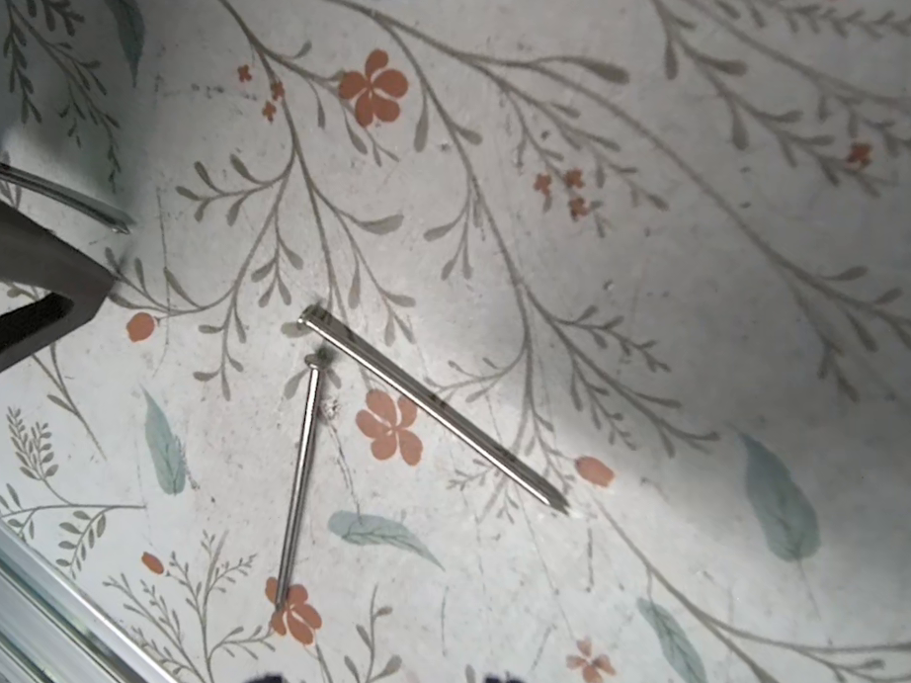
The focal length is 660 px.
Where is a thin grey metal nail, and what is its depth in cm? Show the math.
Pixel: (315, 316)
Edges: (304, 310), (567, 505)
Span in pixels = √((567 − 304)² + (505 − 310)²) = 327 px
True span ≈ 7.5 cm
Depth = focal length × true span ÷ span in pixels = 660 × 7.5 ÷ 327 = 15.1 cm
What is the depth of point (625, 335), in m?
0.139
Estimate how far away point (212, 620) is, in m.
0.201
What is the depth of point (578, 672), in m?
0.159
